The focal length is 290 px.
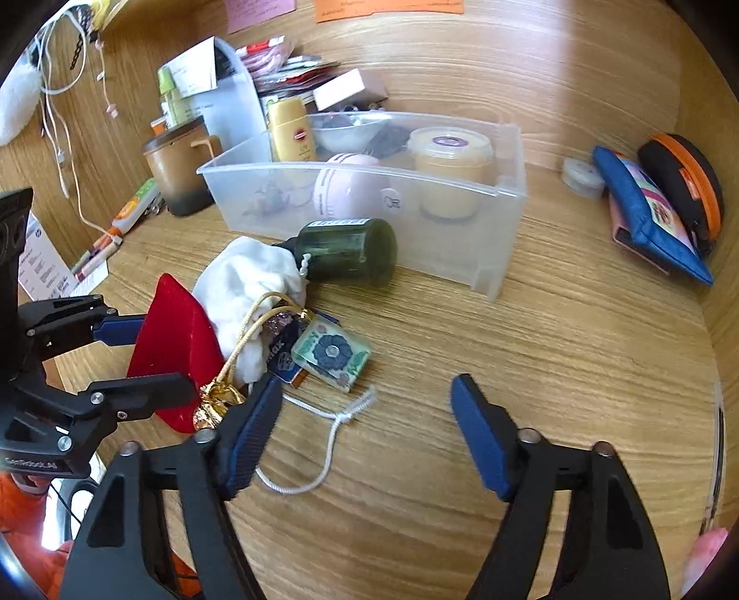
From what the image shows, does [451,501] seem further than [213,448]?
Yes

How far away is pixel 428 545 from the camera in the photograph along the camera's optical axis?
0.289 ft

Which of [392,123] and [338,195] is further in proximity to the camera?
[392,123]

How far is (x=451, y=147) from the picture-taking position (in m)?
0.184

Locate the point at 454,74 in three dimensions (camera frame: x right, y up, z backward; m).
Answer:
(0.117, 0.304, -0.266)

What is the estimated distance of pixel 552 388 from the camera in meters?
0.128

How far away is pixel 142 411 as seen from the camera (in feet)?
0.293

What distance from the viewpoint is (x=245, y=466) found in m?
0.072

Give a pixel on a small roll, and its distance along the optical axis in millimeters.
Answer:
[582, 176], 246 millimeters

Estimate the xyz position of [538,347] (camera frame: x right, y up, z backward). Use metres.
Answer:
(0.103, -0.024, -0.146)

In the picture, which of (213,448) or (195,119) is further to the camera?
(195,119)

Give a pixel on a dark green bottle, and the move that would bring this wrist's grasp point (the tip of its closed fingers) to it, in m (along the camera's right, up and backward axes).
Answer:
[351, 252], offset (-0.008, 0.066, -0.021)

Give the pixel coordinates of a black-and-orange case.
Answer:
(684, 185)

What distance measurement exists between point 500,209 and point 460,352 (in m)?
0.079

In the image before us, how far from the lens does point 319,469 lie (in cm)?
11.7

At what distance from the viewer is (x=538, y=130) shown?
273 millimetres

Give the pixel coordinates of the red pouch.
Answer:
(176, 333)

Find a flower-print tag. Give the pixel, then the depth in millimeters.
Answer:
(333,353), 139 millimeters

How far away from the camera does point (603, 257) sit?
18.9cm

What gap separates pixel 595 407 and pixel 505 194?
12.7 cm

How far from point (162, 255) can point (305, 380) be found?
0.240 m

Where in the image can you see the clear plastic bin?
(462, 249)

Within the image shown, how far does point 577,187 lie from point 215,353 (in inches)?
15.64
